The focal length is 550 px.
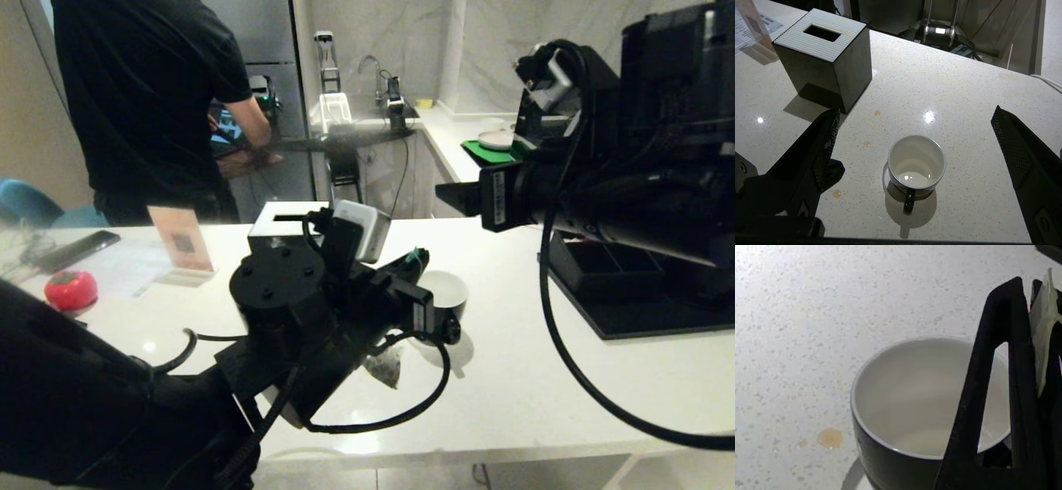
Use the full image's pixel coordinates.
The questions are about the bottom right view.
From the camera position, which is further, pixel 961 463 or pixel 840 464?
pixel 840 464

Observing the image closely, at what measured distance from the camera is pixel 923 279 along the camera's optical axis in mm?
540

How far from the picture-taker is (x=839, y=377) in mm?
447

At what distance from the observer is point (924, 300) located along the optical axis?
515mm

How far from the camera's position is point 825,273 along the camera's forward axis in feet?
1.810

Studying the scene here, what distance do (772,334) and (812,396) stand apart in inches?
3.35

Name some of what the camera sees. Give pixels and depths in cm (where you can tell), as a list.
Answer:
- tea bag (1042,324)
- cup (913,413): 35.3 cm

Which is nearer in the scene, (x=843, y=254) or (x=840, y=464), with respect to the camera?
(x=840, y=464)

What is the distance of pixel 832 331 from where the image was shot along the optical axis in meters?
0.489

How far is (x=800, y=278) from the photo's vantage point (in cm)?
54.8

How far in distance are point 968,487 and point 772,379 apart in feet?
1.248

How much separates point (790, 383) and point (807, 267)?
6.39 inches

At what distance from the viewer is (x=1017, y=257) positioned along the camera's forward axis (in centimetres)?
56.5

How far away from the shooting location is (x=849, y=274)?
551mm

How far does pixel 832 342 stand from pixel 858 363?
0.035 m

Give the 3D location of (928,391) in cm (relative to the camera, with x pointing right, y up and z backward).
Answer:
(2.0, -1.5, -34.6)

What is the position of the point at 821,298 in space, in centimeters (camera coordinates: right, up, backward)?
(-6.9, 6.5, -52.2)
